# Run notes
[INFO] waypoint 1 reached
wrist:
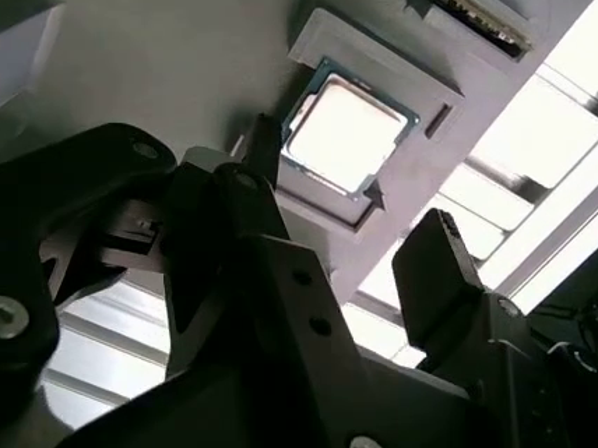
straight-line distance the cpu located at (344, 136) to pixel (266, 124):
4.1cm
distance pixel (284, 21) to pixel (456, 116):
6.3cm
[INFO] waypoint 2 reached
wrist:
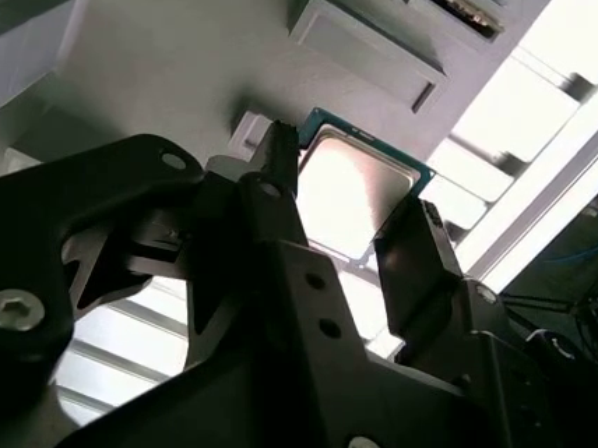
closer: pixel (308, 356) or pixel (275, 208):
Pixel (308, 356)
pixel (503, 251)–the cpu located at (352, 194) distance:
14.1cm
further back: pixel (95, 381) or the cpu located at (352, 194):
Pixel (95, 381)
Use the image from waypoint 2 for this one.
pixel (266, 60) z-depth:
20.6cm
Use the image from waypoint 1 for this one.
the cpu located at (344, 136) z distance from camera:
18.2cm
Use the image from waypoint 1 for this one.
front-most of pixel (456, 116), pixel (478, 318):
Pixel (478, 318)
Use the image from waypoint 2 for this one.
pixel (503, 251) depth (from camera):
26.0cm
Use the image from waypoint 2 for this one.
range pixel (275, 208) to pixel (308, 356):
4.0cm
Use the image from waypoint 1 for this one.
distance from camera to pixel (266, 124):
14.8cm
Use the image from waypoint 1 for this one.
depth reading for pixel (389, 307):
25.1cm
